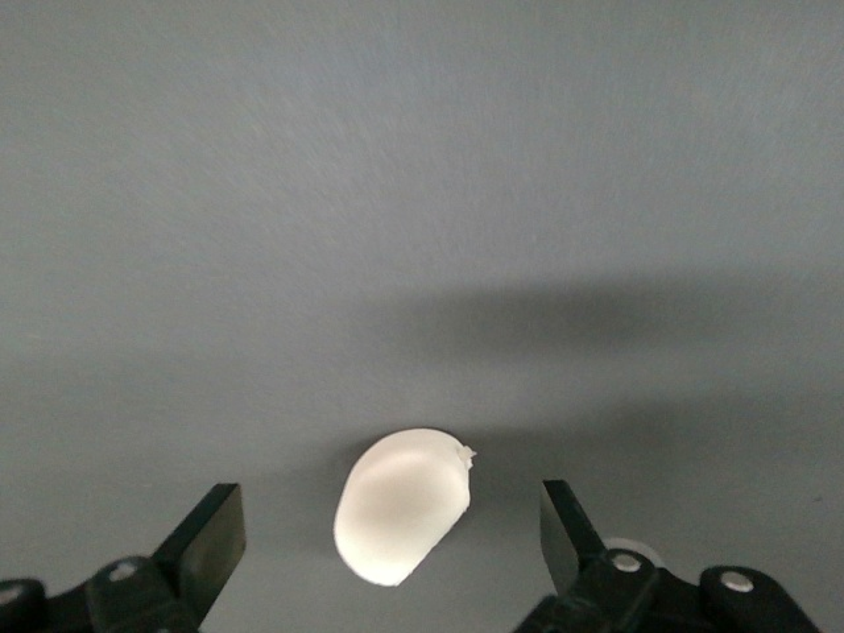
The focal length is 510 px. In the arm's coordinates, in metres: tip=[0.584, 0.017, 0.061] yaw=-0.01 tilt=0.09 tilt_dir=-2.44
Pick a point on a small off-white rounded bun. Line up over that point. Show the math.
Small off-white rounded bun: at (405, 493)
Where the gripper would land: (410, 449)
Offset right in the picture ~ -0.001 m
Offset up in the picture ~ -0.013 m
Picture right, in the arm's axes = (cos(yaw), sin(yaw)) = (cos(-0.01), sin(-0.01)) = (1.000, -0.010)
Picture up, in the arm's axes = (-sin(yaw), cos(yaw)) = (0.010, 1.000)
Move = offset right * picture right + offset up * picture up = -0.001 * (1.000, -0.010) + (-0.013) * (0.010, 1.000) = (-0.001, -0.013) m
Goal = tip + move = (0.584, 0.017) + (-0.001, -0.013) = (0.583, 0.004) m
Distance to move = sqrt((-0.001)**2 + (-0.013)**2) = 0.013 m
Lined up before moving (within 0.02 m)? 0.013 < 0.02, so yes
